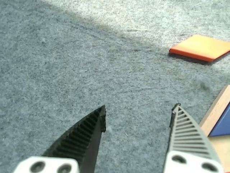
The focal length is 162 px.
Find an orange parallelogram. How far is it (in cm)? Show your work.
Pixel: (201, 47)
Edge pixels: (178, 43), (226, 53)
Size in the image = √((226 − 178)² + (53 − 43)²) = 49 px
True size ≈ 5.2 cm
Depth = focal length × true size ÷ size in the image = 162 × 5.2 ÷ 49 = 17.2 cm
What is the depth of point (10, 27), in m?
0.20
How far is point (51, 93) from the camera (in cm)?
18.1
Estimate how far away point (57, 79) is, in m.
0.18
